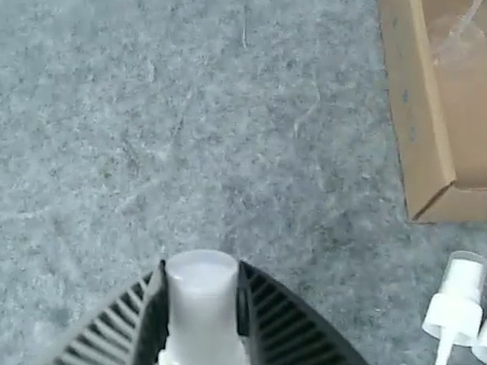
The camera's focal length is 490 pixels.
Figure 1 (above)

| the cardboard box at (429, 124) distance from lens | 24.4 centimetres. |
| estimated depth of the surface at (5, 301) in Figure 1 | 26.6 centimetres. |
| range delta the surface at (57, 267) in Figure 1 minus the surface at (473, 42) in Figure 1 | -4.2 centimetres. |
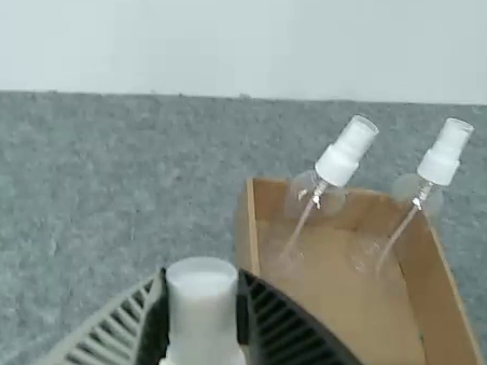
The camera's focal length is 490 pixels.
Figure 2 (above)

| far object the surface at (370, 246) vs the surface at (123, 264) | The surface at (370, 246). |
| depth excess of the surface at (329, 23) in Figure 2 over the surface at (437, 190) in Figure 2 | 12.6 centimetres. |
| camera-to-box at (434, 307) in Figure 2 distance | 37.3 centimetres. |
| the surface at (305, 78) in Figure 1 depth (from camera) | 30.9 centimetres. |
